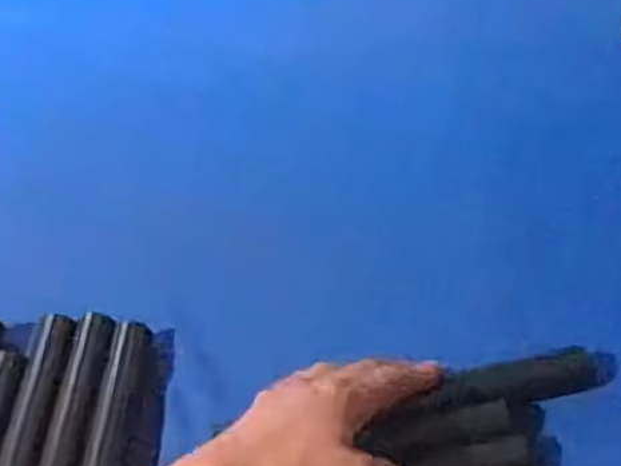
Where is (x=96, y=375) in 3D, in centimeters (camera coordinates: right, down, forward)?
(-12.9, 8.8, 60.1)

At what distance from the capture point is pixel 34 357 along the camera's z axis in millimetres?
619

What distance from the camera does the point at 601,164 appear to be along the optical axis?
0.702m

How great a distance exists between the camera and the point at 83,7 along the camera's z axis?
967mm

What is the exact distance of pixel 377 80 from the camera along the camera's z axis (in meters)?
0.839

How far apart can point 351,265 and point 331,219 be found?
49 millimetres

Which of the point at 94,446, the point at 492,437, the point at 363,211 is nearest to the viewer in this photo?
the point at 492,437

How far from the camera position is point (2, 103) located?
0.851 m

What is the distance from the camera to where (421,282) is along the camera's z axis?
0.679m

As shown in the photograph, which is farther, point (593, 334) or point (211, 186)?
point (211, 186)

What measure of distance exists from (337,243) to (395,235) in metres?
0.046

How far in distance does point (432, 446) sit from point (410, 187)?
0.922ft

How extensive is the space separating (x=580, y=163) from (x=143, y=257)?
1.117 ft

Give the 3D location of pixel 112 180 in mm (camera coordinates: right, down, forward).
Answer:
(-155, -41, 780)

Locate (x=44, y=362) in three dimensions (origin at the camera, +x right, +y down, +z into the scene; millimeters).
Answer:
(-163, 81, 615)

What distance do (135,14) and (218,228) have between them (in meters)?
0.302

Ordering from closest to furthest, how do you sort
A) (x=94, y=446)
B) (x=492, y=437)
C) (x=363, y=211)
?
(x=492, y=437), (x=94, y=446), (x=363, y=211)

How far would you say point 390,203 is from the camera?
744 millimetres

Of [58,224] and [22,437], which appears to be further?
[58,224]

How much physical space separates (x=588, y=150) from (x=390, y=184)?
0.159 meters

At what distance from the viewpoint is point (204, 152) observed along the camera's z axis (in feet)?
2.624

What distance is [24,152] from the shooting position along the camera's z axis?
31.55 inches
